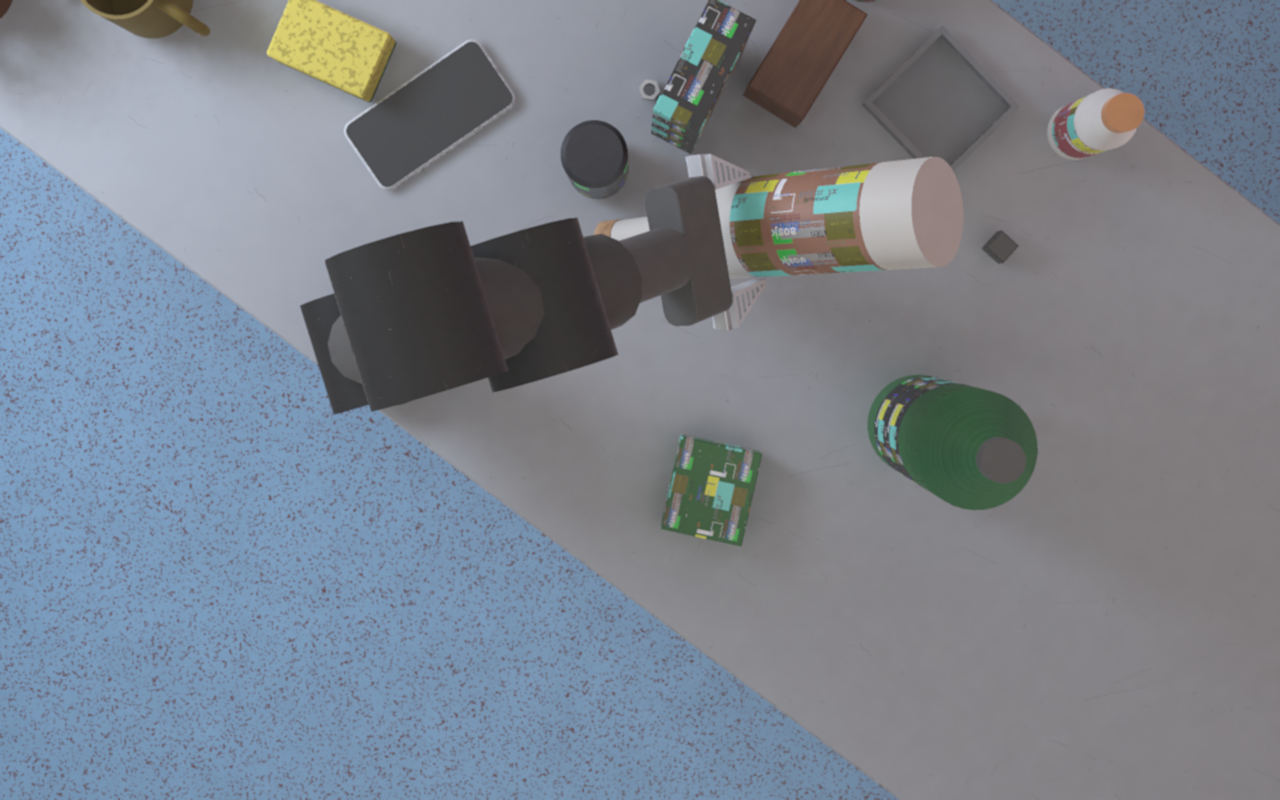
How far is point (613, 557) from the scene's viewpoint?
1.338 m

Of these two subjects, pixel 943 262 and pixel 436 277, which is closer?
pixel 436 277

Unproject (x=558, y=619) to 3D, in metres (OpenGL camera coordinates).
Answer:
(-0.108, -0.291, -2.010)

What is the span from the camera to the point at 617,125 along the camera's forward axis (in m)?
1.314

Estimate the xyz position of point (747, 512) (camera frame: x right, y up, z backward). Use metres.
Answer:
(0.093, -0.097, -1.306)

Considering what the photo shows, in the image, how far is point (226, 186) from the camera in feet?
4.317

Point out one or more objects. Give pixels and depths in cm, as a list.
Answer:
- block (804, 57): 124.8 cm
- mug (149, 16): 123.8 cm

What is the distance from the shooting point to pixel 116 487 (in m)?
1.996

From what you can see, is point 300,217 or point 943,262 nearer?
point 943,262

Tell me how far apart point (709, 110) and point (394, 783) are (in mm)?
1201

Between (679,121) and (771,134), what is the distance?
7.38 inches

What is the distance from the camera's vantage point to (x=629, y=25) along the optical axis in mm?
1309

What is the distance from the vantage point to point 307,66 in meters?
1.273

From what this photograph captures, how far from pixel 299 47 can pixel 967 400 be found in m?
0.627

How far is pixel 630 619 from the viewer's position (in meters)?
2.010

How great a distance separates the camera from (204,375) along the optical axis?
78.25 inches

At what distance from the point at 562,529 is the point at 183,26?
0.544 m
